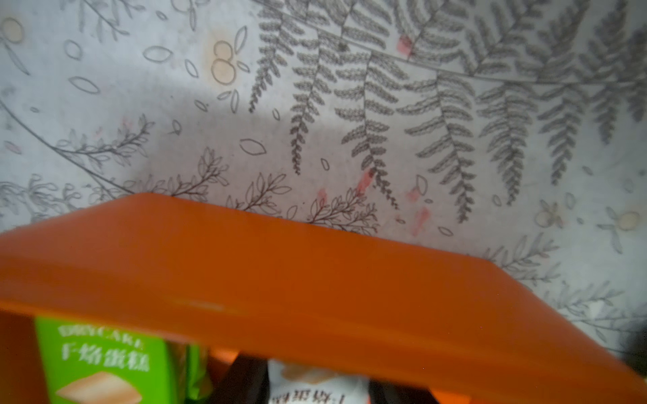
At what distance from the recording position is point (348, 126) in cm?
8.7

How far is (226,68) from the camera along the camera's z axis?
8.4 cm

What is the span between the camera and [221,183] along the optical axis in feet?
0.310

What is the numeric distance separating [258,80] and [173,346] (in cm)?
9.3

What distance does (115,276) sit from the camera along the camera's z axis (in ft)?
0.159

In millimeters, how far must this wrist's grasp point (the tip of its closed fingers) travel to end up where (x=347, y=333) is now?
55

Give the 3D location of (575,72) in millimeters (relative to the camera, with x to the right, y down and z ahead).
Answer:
(91, -43, 80)

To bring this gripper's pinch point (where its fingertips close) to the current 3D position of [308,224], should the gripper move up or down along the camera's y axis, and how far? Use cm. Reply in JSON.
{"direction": "up", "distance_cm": 4.2}

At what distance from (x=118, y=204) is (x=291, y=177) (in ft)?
0.204

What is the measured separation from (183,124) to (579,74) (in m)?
0.147

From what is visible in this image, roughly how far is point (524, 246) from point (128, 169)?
0.170 m

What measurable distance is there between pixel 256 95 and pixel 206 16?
29mm

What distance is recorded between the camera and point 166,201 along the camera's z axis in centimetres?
9.1

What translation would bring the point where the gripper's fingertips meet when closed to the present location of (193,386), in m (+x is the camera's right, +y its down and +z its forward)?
(-0.056, 0.025, 0.004)

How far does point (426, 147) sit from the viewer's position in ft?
0.290

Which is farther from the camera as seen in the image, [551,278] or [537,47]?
[551,278]

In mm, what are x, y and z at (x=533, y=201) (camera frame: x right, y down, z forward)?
(87, 0, 92)

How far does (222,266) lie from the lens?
59mm

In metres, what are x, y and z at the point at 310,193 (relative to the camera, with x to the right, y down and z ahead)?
(-0.004, -0.003, 0.094)

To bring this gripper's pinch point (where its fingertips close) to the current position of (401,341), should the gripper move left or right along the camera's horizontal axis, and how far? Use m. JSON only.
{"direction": "right", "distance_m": 0.016}

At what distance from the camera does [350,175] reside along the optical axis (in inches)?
3.62

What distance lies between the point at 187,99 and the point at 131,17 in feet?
0.100

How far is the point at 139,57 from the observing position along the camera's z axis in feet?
0.274

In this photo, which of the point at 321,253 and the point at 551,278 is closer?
the point at 321,253
